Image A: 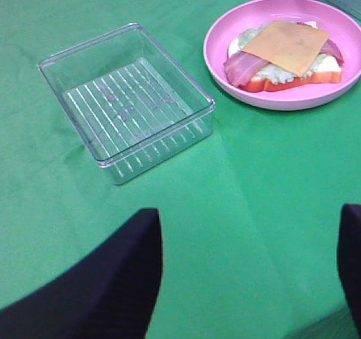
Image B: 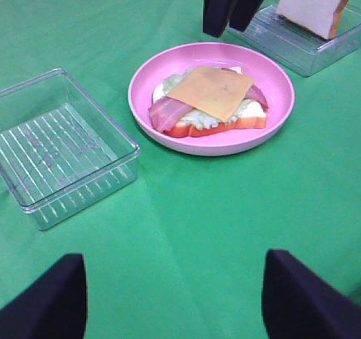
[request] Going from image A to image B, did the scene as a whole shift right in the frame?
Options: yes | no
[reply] no
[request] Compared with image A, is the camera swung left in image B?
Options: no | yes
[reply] no
